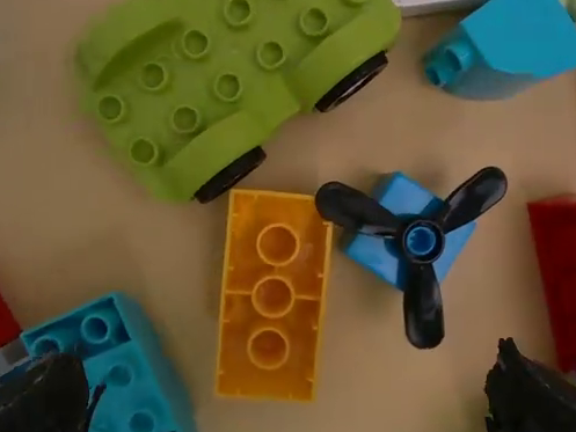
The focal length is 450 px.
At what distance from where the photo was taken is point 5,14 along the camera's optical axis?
156mm

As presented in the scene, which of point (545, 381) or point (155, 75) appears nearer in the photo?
point (545, 381)

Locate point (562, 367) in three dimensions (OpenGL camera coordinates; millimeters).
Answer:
(103, -57, -169)

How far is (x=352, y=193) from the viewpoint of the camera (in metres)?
0.137

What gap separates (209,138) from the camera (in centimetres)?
13.4

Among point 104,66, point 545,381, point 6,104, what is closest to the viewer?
point 545,381

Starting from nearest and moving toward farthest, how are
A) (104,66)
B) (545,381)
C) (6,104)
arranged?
(545,381) → (104,66) → (6,104)

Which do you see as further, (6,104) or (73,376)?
(6,104)

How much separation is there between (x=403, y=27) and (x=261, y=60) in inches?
2.46

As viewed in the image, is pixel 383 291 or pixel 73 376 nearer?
pixel 73 376

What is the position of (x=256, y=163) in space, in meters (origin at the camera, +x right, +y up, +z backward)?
(-0.010, 0.017, -0.145)

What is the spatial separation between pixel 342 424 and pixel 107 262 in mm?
105

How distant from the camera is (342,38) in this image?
13.4 centimetres

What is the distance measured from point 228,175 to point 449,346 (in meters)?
0.104

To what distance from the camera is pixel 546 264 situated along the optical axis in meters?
0.166

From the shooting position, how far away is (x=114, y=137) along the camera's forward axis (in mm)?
141

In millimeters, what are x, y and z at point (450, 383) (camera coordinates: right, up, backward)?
(61, -63, -169)

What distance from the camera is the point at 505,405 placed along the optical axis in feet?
0.290

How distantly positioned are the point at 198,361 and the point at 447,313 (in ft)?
0.307

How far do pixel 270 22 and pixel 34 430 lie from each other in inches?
4.64

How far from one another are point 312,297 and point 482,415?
0.088 metres

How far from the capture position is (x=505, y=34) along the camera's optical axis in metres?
0.135

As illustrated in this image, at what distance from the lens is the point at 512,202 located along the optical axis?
0.169m
